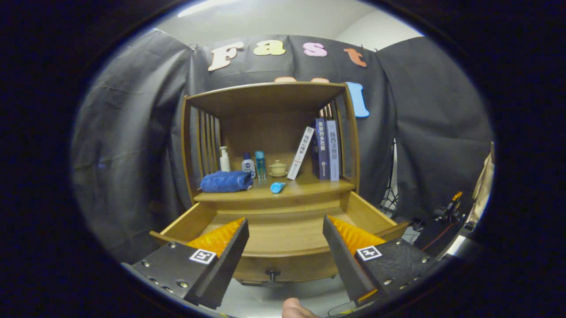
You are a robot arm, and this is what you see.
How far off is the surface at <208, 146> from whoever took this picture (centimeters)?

55.2 centimeters

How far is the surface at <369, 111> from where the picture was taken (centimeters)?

81.6 centimeters

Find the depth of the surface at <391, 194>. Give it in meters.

1.079 meters

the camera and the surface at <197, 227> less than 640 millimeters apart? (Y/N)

Y

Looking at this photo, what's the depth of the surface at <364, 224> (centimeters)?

32.1 centimeters

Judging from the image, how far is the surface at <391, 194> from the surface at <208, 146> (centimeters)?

149.7 centimeters

